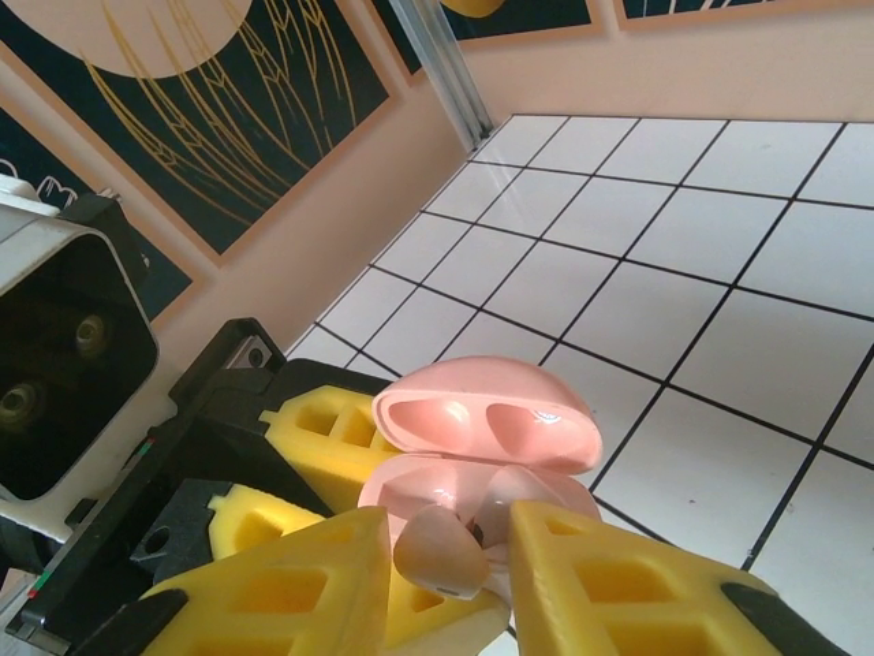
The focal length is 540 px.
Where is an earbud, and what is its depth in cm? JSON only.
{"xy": [439, 556], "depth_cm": 8.9}
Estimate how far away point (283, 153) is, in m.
0.66
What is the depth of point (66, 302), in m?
0.10
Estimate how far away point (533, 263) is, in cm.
54.2
